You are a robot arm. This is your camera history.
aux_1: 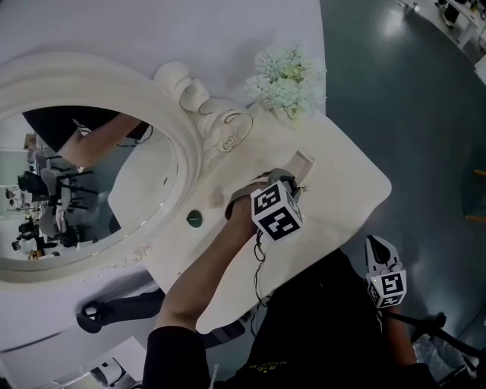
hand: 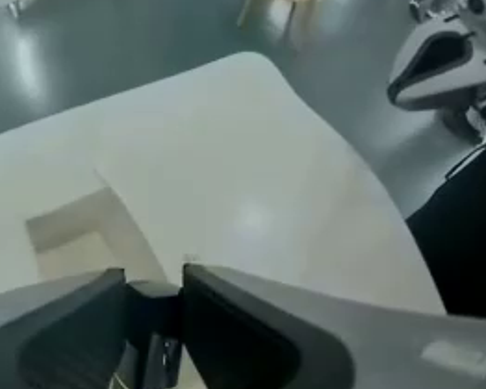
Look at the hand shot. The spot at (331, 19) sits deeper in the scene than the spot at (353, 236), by 1.65m.
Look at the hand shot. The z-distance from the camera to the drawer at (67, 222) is 0.17m.
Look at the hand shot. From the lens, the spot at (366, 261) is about 0.26m away.
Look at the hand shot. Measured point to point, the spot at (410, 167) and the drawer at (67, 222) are 1.67m apart.
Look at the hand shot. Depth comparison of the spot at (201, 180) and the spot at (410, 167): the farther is the spot at (410, 167).
